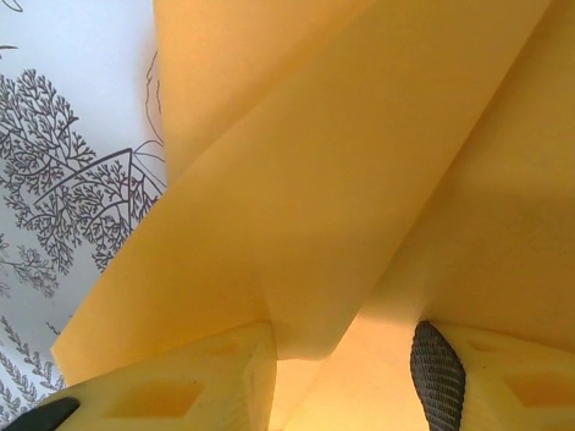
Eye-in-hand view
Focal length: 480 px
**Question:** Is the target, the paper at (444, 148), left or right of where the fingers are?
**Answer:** Right

